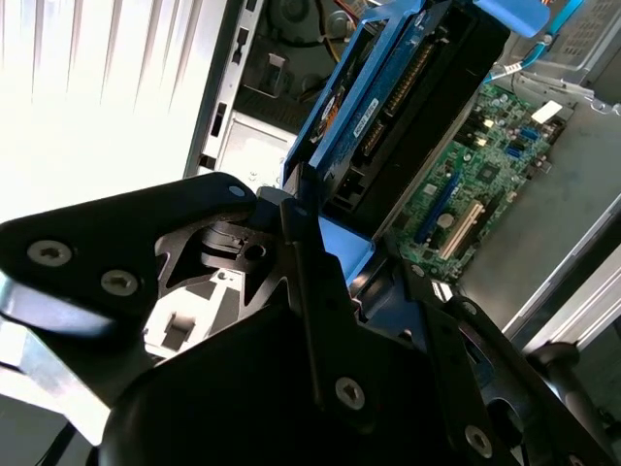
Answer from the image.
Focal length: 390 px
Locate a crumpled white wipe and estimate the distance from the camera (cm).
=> no crumpled white wipe visible
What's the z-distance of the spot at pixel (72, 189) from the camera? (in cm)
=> 51.3
